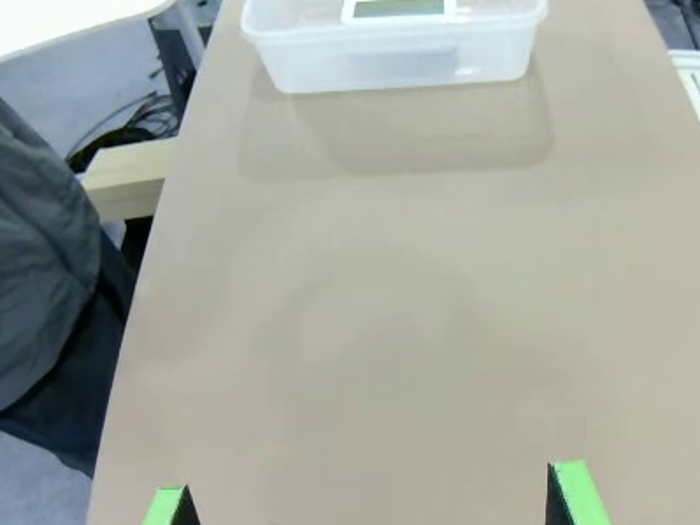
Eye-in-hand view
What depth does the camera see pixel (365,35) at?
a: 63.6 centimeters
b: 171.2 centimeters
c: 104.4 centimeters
a
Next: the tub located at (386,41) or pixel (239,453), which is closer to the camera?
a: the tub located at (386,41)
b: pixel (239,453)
b
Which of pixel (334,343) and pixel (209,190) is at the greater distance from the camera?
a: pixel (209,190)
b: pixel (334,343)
a
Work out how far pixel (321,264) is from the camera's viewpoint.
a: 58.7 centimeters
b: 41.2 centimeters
a
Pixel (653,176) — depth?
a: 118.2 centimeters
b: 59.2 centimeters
b
